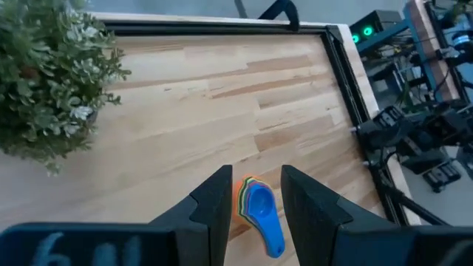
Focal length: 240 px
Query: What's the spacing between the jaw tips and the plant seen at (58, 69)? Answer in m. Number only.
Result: 0.188
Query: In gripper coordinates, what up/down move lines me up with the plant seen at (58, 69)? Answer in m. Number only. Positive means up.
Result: 0.040
